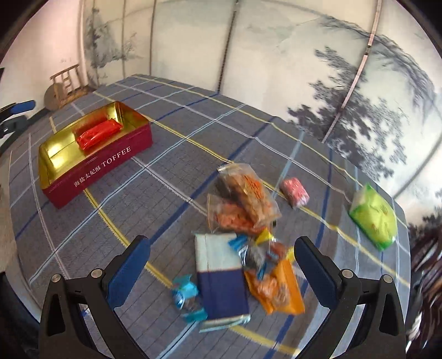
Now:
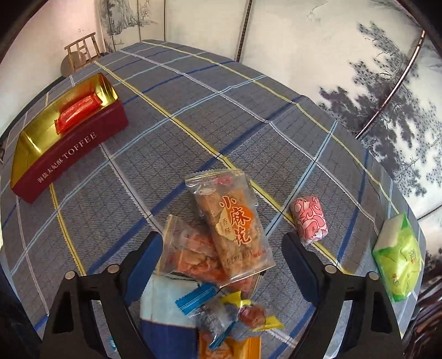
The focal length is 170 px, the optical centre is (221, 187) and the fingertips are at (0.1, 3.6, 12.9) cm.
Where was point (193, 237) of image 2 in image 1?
[226, 205]
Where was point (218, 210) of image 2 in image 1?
[242, 182]
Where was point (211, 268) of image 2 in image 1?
[242, 221]
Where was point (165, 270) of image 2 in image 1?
[212, 229]
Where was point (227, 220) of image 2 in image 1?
[249, 187]
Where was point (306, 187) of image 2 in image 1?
[288, 175]
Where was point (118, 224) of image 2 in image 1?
[165, 209]
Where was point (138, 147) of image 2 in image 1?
[168, 158]
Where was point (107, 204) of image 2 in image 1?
[151, 197]
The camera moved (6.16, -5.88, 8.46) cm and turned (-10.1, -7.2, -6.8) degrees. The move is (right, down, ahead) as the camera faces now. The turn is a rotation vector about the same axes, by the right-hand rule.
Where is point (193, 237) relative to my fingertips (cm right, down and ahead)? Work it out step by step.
Same point in image 1: (226, 205)
Lens distortion: small
Without the rotation = (226, 205) rotated by (10.1, 7.2, 6.8) degrees = (247, 177)
Shift in y = 177 − 237 = -60 px
Pixels from centre = 177 − 187 = -10 px
Depth = (focal length × move down − pixels from centre × move ahead) / shift = (170 × (-5.88) − (-10) × 8.46) / (-60) = (-999.6 − (-84.6)) / (-60) = -915 / (-60) = 15.2 cm
Right of the camera ≈ -2.7 cm
Down from the camera ≈ 4.7 cm
Offset = (right, down, depth) − fingertips = (-2.7, 4.7, 15.2) − (0.1, 3.6, 12.9) = (-2.8, 1.1, 2.3) cm
Is that point where the fingertips would close? no
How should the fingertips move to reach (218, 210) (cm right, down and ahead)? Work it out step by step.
Same point in image 1: (242, 182)
Lens distortion: small
Without the rotation = (242, 182) rotated by (10.1, 7.2, 6.8) degrees = (267, 155)
Shift in y = 155 − 210 = -55 px
Pixels from centre = 155 − 187 = -32 px
Depth = (focal length × move down − pixels from centre × move ahead) / shift = (170 × (-5.88) − (-32) × 8.46) / (-55) = (-999.6 − (-270.72)) / (-55) = -728.88 / (-55) = 13.3 cm
Right of the camera = (x − centre x) × depth / focal length = (218 − 221) × 13.3 / 170 = -0.2 cm
Down from the camera = (y − centre y) × depth / focal length = (210 − 187) × 13.3 / 170 = 1.8 cm
Offset = (right, down, depth) − fingertips = (-0.2, 1.8, 13.3) − (0.1, 3.6, 12.9) = (-0.3, -1.8, 0.4) cm
Is that point where the fingertips would close? maybe
